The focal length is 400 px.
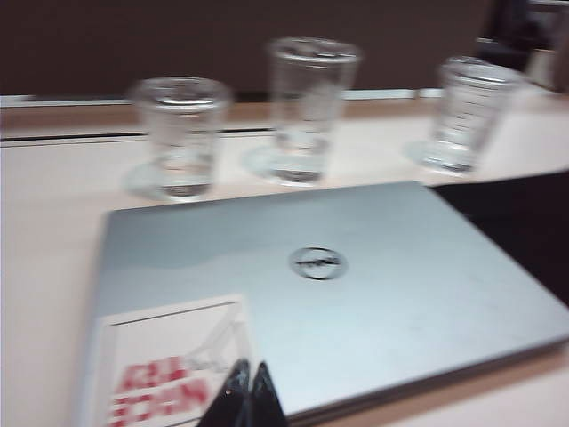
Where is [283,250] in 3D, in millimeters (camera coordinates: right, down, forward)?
(-7, 30, 334)

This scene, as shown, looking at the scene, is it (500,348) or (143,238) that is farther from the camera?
(143,238)

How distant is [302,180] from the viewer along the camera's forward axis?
0.469 metres

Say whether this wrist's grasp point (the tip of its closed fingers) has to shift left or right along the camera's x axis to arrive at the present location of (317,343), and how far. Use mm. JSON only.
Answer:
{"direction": "right", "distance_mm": 26}

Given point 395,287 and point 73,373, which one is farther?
point 395,287

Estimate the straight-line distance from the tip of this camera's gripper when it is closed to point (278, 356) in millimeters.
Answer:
159

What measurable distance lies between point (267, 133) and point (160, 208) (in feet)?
0.883

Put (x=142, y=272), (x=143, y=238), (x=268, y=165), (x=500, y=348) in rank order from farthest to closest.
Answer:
(x=268, y=165) → (x=143, y=238) → (x=142, y=272) → (x=500, y=348)

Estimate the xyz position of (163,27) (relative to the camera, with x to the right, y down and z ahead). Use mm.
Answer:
(-193, -281, 608)

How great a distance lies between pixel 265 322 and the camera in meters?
0.268

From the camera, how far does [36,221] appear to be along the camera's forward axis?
377 millimetres

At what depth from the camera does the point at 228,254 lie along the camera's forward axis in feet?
1.067

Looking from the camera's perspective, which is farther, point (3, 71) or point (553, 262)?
point (3, 71)

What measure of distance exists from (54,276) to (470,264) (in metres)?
0.334

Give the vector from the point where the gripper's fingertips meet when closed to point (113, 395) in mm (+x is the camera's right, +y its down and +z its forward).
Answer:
(-87, 60, 124)

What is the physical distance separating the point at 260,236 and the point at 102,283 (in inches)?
4.98

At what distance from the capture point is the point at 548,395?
257mm

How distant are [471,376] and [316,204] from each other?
0.661ft

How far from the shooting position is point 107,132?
56.5 centimetres

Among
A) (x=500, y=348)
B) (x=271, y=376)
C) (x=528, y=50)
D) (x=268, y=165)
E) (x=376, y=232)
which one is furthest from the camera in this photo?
(x=528, y=50)

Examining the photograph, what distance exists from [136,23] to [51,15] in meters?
0.112

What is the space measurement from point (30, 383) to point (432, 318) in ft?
0.847

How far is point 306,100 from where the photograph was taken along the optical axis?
412mm

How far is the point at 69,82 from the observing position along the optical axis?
61.6 cm

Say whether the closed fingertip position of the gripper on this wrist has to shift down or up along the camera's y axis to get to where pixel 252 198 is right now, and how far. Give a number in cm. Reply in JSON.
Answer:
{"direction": "up", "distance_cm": 5.4}

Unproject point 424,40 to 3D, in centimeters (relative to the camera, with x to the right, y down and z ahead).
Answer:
(24.2, -31.8, 74.0)

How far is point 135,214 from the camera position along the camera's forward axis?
1.201 feet
